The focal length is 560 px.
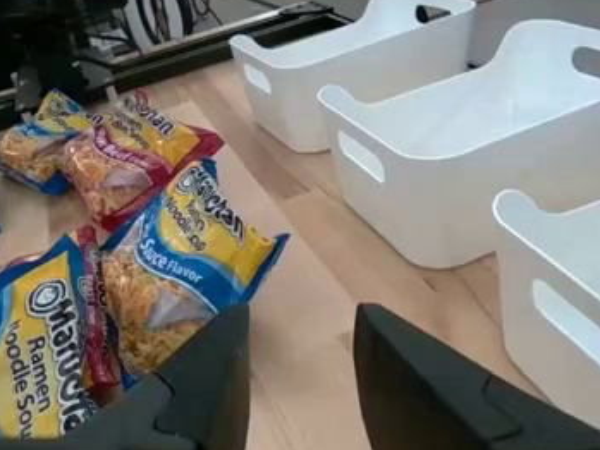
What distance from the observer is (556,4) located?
2904 millimetres

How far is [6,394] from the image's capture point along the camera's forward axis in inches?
9.10

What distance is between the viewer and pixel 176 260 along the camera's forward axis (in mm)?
307

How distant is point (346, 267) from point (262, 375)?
97mm

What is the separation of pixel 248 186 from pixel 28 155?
0.666ft

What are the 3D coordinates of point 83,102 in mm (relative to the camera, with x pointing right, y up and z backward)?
(-279, 158, -686)

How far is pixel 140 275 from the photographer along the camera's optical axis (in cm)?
31.1

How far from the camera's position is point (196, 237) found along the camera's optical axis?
1.017ft

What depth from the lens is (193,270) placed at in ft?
0.98

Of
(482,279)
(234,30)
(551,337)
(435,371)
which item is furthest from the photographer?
(234,30)

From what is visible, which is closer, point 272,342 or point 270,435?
point 270,435

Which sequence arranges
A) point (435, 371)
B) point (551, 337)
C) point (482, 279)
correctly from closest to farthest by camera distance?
point (435, 371) → point (551, 337) → point (482, 279)

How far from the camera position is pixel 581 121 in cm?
32.0

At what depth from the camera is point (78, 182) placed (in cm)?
44.9

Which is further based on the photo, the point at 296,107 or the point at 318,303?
the point at 296,107

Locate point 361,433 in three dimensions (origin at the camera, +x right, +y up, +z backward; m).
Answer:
(0.028, -0.097, -0.257)

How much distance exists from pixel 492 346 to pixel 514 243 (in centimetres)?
7.9

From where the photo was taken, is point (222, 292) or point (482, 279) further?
point (482, 279)

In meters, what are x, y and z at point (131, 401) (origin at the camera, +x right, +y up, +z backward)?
(-0.020, -0.021, -0.064)

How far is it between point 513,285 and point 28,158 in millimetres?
412

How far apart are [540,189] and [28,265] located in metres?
0.29

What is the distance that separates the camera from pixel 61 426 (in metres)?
0.22

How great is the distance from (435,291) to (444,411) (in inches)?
10.61
